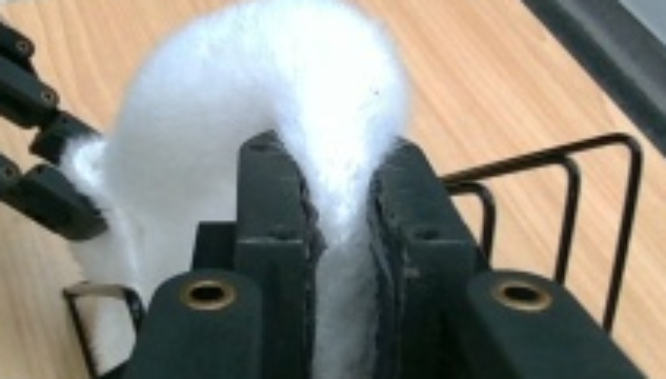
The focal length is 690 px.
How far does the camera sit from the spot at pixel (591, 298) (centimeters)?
From where the picture was taken, the spot at pixel (591, 298) is about 39.8 cm away.
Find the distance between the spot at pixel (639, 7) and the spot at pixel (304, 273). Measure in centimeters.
The straight-line distance between the spot at pixel (639, 7) and the spot at pixel (304, 273) is 159.5 cm.
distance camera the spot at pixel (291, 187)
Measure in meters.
In this image, the depth of the spot at pixel (291, 187) is roughly 0.092 m.
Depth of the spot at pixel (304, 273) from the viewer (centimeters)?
The z-distance from the camera to the spot at pixel (304, 273) is 8.1 cm.
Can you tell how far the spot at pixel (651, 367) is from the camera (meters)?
The estimated depth of the spot at pixel (651, 367) from the camera is 0.382 m.
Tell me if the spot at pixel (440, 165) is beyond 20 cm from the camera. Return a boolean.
true
